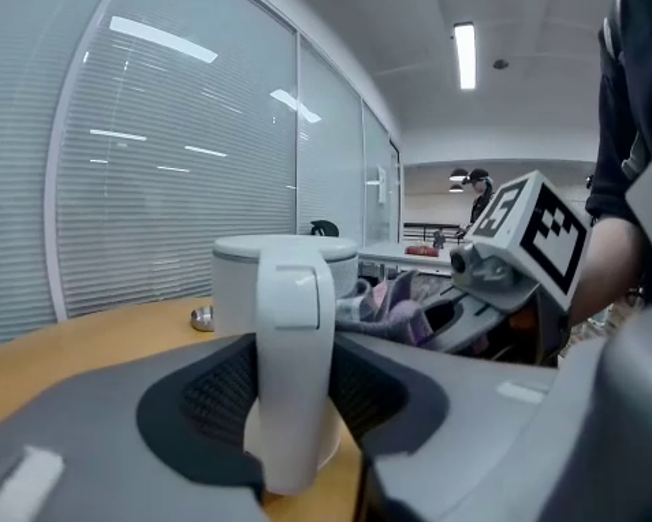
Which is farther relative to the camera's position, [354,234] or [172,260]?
[354,234]

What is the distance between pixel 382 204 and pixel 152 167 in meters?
2.467

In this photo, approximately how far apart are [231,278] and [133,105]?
78.8cm

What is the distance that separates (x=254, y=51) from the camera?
0.701m

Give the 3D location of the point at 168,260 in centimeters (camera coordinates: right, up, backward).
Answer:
(-54.8, -1.0, -60.3)

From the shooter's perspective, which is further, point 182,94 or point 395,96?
point 395,96

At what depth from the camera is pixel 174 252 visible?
0.617 m

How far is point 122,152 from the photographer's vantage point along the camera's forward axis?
1.311 feet

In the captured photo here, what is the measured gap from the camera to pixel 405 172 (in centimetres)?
400.1

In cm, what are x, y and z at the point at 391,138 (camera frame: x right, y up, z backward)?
(108.1, 188.3, -287.7)

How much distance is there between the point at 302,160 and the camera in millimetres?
1136

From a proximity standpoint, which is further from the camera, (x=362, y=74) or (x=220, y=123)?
(x=362, y=74)

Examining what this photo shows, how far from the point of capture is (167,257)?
59.9 cm

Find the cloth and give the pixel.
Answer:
[395, 305]

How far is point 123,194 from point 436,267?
5.732 feet

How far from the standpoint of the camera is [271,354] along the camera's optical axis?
0.310 feet

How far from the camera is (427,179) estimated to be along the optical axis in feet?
13.368

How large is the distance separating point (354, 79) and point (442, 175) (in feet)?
10.105
